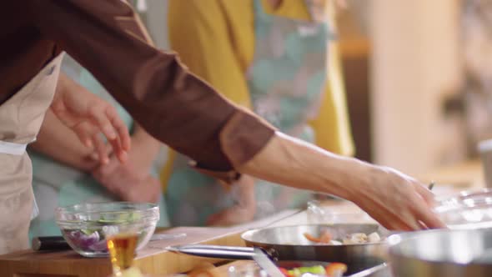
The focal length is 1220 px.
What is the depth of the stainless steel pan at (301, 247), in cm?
171.5
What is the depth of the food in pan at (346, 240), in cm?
187.6
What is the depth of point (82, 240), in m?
1.78
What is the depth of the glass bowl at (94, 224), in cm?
179.4
